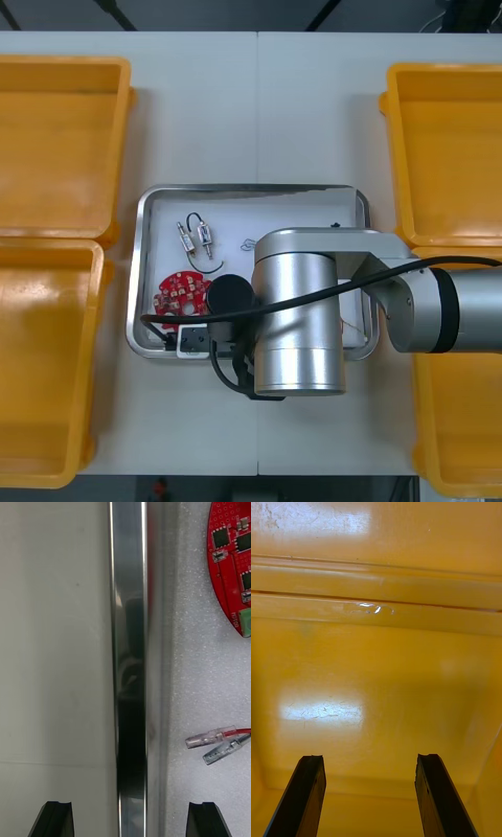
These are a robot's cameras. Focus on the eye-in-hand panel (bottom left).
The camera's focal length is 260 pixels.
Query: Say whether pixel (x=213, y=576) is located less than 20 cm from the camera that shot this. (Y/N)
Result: Y
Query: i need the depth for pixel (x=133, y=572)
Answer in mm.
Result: 79 mm
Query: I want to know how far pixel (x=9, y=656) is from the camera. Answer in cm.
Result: 12.4 cm
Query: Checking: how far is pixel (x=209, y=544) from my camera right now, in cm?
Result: 9.8 cm
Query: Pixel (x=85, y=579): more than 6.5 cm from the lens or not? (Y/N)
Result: Y
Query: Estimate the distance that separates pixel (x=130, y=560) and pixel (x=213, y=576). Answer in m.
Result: 0.039 m
